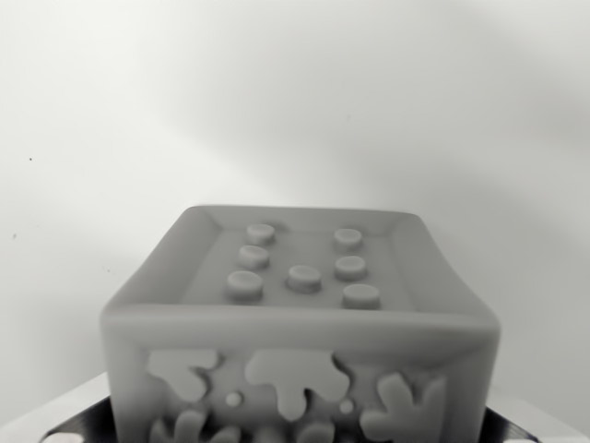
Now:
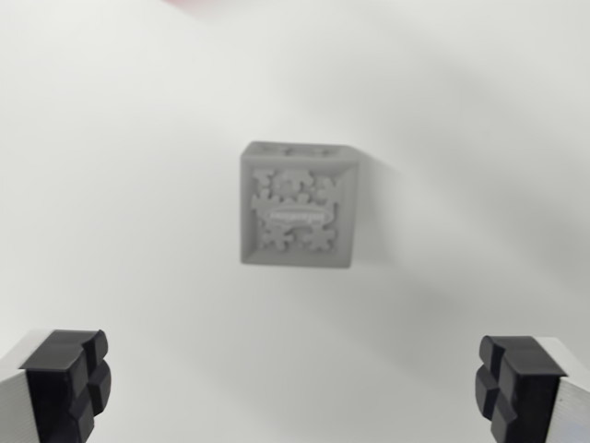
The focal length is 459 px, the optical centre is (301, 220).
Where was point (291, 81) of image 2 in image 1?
[281, 63]
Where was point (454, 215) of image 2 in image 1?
out of view
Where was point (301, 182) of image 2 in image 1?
[308, 389]
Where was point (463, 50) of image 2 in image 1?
out of view
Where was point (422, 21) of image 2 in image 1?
out of view
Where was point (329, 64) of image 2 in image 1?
[379, 17]
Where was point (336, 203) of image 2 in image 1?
out of view
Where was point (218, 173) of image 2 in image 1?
[108, 283]
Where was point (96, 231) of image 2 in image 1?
out of view
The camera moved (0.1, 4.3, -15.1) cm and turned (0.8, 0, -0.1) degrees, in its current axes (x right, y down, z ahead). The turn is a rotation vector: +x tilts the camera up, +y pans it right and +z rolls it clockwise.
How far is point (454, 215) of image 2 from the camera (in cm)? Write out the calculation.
In image 1: out of view, so can't triangulate
Estimated depth: about 26.7 cm
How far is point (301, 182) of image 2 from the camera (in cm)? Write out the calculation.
In image 1: (308, 389)
Lens distortion: small
With the camera's turn undone = (308, 389) rotated by (-0.8, 0, 0.1) degrees = (308, 396)
Shift in y = 396 - 182 = 214 px
Pixels from centre = 396 - 220 = 176 px
Depth = (focal length * move down - pixels from centre * move ahead) / shift = (459 * 4.3 - 176 * (-15.1)) / 214 = (1973.7 - (-2657.6)) / 214 = 4631.3 / 214 = 21.6 cm
